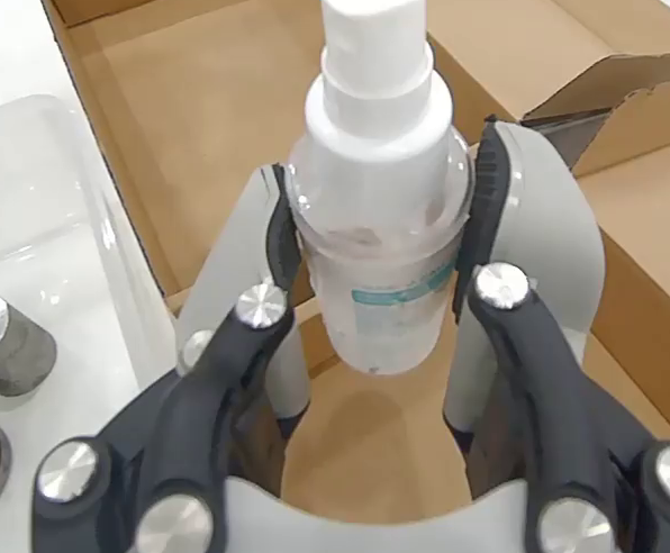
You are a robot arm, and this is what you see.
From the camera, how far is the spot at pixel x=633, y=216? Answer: 26.6 cm
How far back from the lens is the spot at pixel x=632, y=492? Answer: 7.2 cm
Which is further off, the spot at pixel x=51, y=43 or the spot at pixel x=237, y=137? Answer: the spot at pixel x=51, y=43
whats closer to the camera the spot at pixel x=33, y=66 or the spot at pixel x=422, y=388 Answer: the spot at pixel x=422, y=388
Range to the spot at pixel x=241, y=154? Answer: 36.9 cm
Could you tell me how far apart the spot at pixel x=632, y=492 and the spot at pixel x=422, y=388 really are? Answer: 22.6 cm
